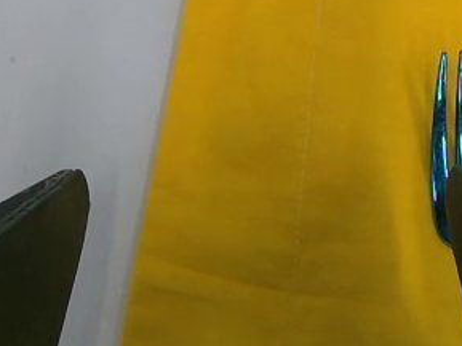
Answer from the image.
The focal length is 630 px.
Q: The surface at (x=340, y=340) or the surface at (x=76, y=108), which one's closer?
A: the surface at (x=340, y=340)
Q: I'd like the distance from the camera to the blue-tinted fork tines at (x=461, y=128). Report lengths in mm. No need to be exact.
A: 187 mm
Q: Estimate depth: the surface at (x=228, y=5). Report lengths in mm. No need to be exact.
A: 207 mm
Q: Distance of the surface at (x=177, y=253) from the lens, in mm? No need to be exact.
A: 182 mm
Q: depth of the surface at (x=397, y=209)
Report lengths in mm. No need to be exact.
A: 181 mm
